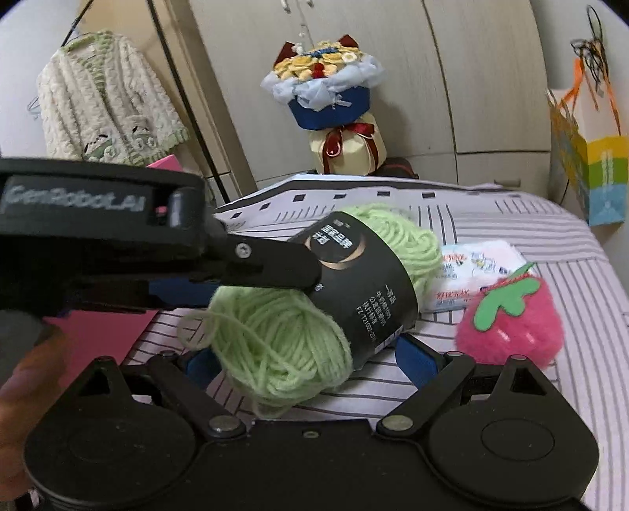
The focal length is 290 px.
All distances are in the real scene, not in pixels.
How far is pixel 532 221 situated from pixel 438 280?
151 millimetres

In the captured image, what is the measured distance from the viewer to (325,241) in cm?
12.6

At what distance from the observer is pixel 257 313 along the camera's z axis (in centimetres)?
11.4

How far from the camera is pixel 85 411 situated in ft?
0.159

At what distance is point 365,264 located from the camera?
0.120m

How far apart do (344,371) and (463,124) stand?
2.867ft

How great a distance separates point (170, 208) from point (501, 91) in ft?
3.074

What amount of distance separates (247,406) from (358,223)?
11.4 cm

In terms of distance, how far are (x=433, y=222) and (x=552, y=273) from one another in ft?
0.378

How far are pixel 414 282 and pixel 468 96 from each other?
83.0cm

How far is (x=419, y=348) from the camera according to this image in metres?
0.105

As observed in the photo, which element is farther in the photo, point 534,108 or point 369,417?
point 534,108

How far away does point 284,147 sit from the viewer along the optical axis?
0.913 meters

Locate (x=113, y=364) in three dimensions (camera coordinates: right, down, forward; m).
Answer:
(-0.062, 0.029, 0.073)

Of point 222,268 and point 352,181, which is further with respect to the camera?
point 352,181

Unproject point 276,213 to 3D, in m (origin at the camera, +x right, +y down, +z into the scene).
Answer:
(-0.041, -0.073, 0.354)

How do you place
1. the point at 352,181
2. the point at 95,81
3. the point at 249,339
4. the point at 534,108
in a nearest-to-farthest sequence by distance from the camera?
the point at 249,339 → the point at 352,181 → the point at 534,108 → the point at 95,81

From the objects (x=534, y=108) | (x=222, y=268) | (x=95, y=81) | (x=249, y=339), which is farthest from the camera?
(x=95, y=81)

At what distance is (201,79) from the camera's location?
931mm

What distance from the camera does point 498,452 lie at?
1.53 inches

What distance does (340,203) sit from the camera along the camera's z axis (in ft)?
1.055

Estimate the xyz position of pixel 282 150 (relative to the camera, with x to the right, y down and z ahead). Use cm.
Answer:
(-9.4, -41.2, 92.2)
